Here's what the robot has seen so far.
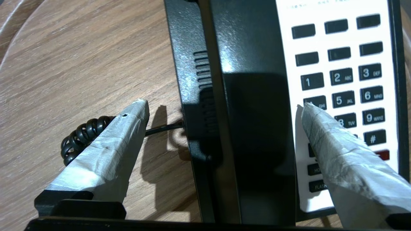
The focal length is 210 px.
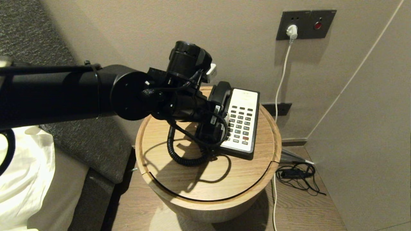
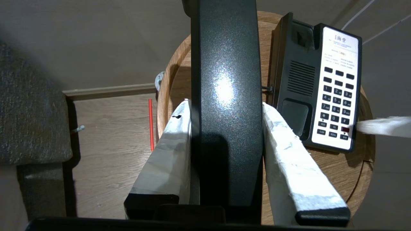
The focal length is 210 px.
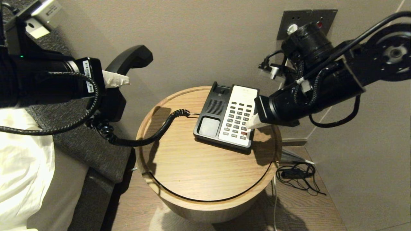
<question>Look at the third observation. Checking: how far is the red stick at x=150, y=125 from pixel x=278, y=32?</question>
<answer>66.7 centimetres</answer>
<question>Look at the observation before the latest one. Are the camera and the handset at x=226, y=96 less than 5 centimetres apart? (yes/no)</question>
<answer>No</answer>
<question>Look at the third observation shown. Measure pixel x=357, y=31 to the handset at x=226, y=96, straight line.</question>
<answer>82.0 centimetres</answer>
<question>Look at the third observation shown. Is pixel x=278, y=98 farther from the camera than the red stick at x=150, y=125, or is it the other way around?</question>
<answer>The red stick at x=150, y=125</answer>
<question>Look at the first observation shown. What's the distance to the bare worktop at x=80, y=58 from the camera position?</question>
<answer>15.7 centimetres</answer>
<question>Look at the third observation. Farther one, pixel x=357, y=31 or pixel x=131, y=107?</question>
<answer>Pixel x=131, y=107</answer>
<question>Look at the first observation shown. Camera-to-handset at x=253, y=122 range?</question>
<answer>11.8 centimetres</answer>
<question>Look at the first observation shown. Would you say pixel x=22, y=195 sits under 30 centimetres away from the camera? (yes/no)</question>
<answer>Yes</answer>
